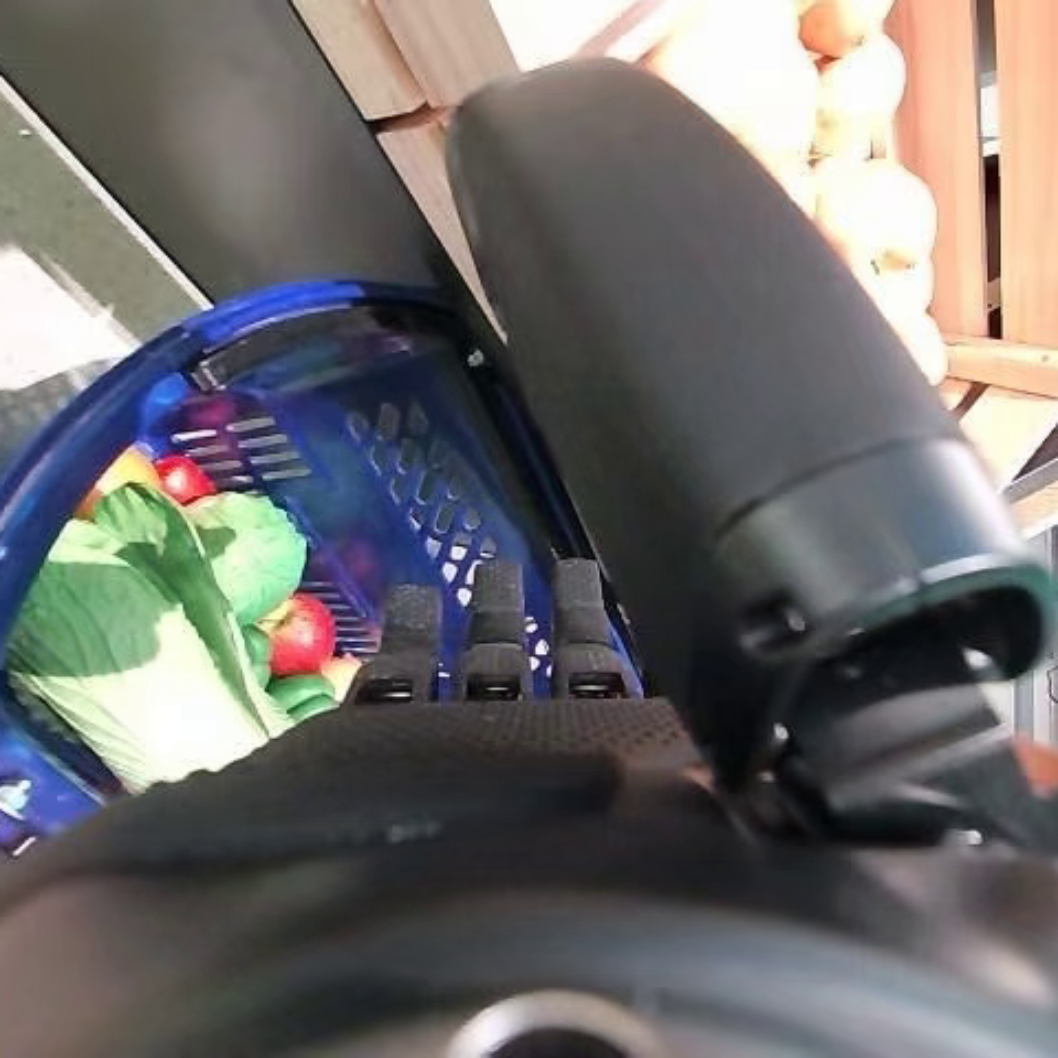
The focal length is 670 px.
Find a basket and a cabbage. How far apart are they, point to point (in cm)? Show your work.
Basket: at (331, 397), depth ~ 40.8 cm
Cabbage: at (252, 541), depth ~ 44.0 cm
Offset across the image ~ 10.9 cm
Depth offset = 44.0 - 40.8 = 3.2 cm
Distance = sqrt(offset across the image**2 + depth offset**2) = sqrt(10.9**2 + 3.2**2) = 11.4 cm
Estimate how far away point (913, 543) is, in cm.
4.8
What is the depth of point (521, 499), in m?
0.409
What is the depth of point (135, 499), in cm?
33.5
